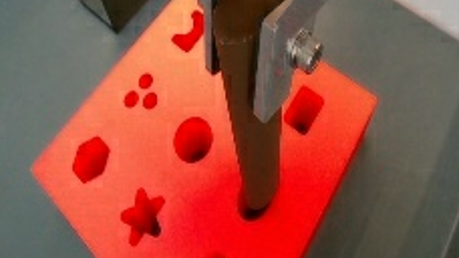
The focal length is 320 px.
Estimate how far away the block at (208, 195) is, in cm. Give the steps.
Real span ≈ 23.0 cm
Endpoints: (76, 115), (303, 253)
Apparent span = √((303 − 76)² + (253 − 115)²) = 266 px
Distance from the camera = focal length × real span / apparent span = 320 × 23.0 / 266 = 27.7 cm
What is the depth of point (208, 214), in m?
0.255
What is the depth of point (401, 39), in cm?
36.1
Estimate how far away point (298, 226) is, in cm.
24.4
